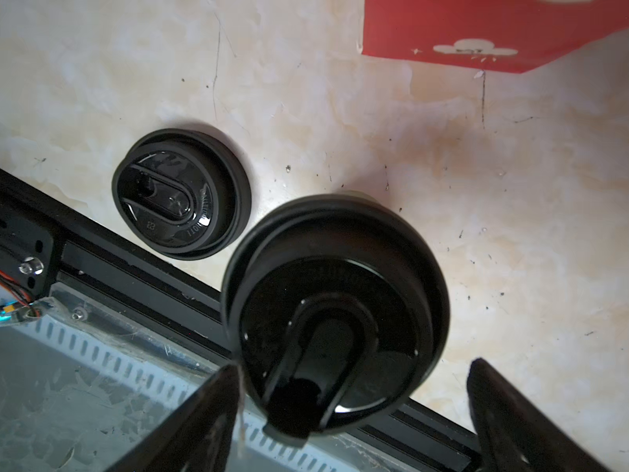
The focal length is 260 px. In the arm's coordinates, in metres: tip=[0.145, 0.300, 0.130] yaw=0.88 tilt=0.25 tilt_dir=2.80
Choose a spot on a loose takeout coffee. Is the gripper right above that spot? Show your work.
Loose takeout coffee: at (337, 311)
Where the gripper would land: (350, 374)
Offset right in the image: about -0.003 m
Offset up in the image: about 0.026 m
Image right, in the arm's axes = (cos(yaw), sin(yaw)) = (cos(0.88), sin(0.88)) = (0.637, 0.771)
Image up, in the arm's axes = (-sin(yaw), cos(yaw)) = (-0.771, 0.637)
Move = offset right * image right + offset up * image up = -0.003 * (0.637, 0.771) + 0.026 * (-0.771, 0.637) = (-0.022, 0.014) m
New position = tip + move = (0.145, 0.300) + (-0.022, 0.014) = (0.123, 0.314) m
Length of the move = sqrt((-0.022)^2 + 0.014^2) = 0.026 m
Lined up (within 0.02 m)? 0.026 >= 0.02, so no
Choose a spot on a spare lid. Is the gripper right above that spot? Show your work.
Spare lid: at (179, 205)
Where the gripper would land: (350, 374)
Offset right in the image: about -0.125 m
Offset up in the image: about 0.040 m
Image right, in the arm's axes = (cos(yaw), sin(yaw)) = (cos(0.88), sin(0.88)) = (0.637, 0.771)
Image up, in the arm's axes = (-sin(yaw), cos(yaw)) = (-0.771, 0.637)
Move = offset right * image right + offset up * image up = -0.125 * (0.637, 0.771) + 0.040 * (-0.771, 0.637) = (-0.110, -0.071) m
New position = tip + move = (0.145, 0.300) + (-0.110, -0.071) = (0.035, 0.229) m
Length of the move = sqrt((-0.110)^2 + (-0.071)^2) = 0.131 m
Lined up (within 0.02 m)? 0.131 >= 0.02, so no
